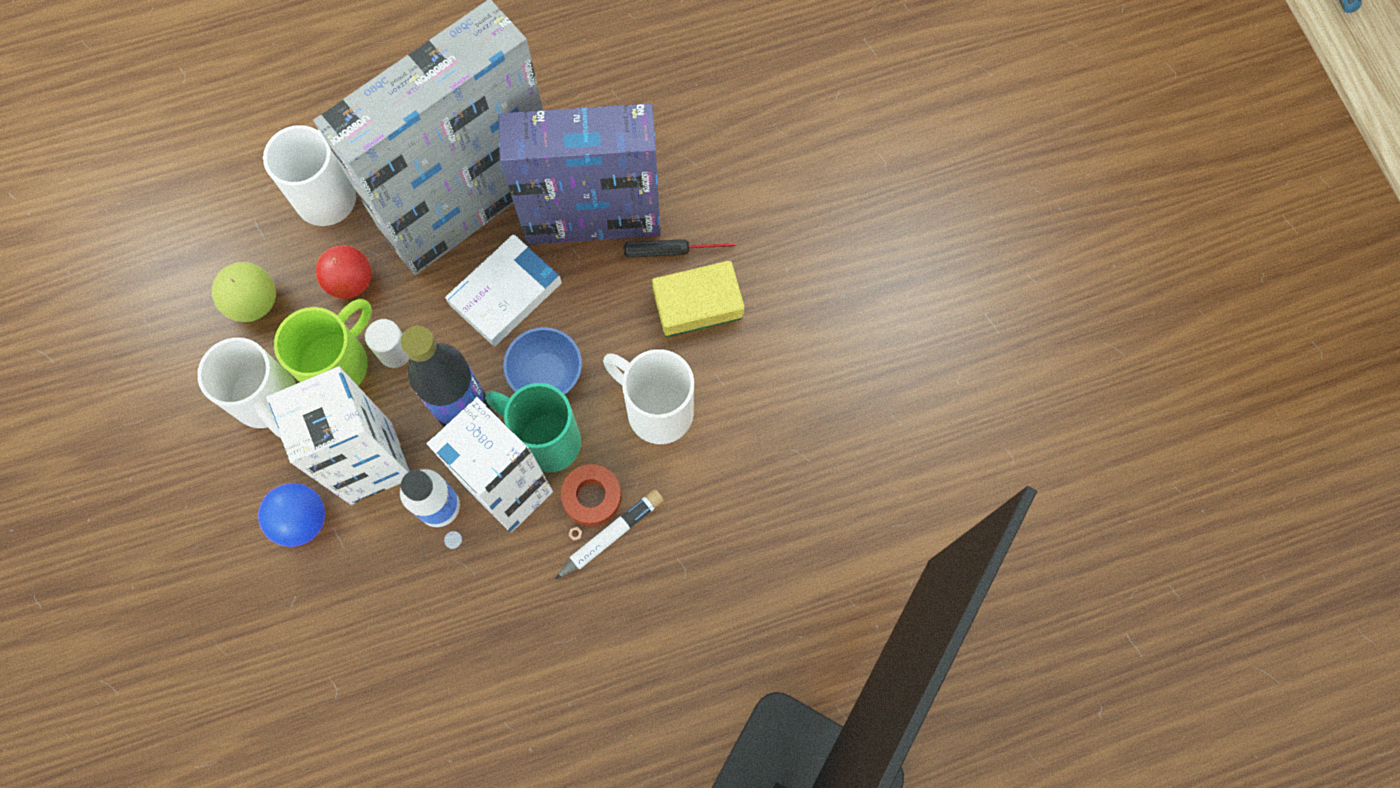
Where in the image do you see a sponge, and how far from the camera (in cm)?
(698, 299), 130.4 cm

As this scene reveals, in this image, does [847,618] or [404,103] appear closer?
[404,103]

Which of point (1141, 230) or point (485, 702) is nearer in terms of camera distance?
point (485, 702)

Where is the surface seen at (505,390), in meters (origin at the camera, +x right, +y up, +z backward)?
(-0.220, 0.004, -1.310)

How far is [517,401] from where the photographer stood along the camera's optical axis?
120.8 centimetres

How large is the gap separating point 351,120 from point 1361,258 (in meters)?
1.147

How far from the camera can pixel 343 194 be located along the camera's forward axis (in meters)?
1.337

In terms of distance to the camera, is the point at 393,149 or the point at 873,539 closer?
the point at 393,149

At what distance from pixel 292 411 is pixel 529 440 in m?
0.280

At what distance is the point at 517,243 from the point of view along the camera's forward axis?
4.382 ft

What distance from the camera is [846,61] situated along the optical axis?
1436mm

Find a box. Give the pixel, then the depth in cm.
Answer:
(582,172), 120.1 cm

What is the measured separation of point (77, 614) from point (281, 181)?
0.512m

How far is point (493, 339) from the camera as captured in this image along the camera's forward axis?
130.6 cm

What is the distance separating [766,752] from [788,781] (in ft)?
0.118

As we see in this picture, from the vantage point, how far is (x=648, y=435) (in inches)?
49.88

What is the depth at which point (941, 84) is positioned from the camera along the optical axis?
4.685 ft

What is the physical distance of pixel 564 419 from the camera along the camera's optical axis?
1.297 metres

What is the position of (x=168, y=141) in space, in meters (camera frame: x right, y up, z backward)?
(-0.641, 0.304, -1.396)
